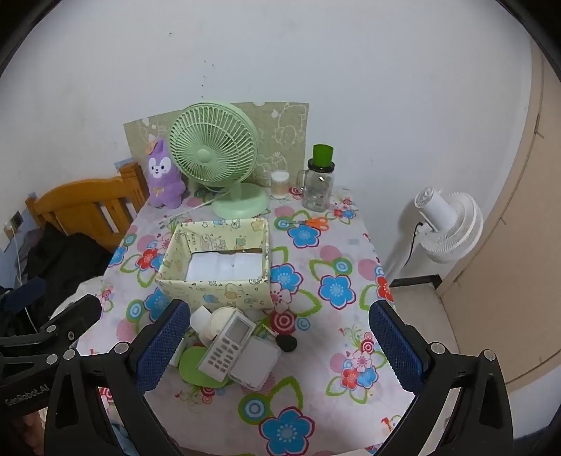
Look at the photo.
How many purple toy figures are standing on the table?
There is one purple toy figure on the table.
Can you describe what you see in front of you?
I see a table with a colourful floral cloth against a pale wall, holding a green fan, a patterned box, a purple toy, a jar with a green lid and a cluster of small items near the front. A wooden chair stands to the left, and a white fan is on the right beside the table. My black gripper fingers show at the lower edges of the view.
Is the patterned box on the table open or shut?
Open at the top
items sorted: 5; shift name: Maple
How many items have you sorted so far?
5 items
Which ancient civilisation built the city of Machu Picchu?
The Inca
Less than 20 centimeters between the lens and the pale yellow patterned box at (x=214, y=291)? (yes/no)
No.
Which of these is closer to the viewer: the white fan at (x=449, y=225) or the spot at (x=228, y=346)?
The spot at (x=228, y=346).
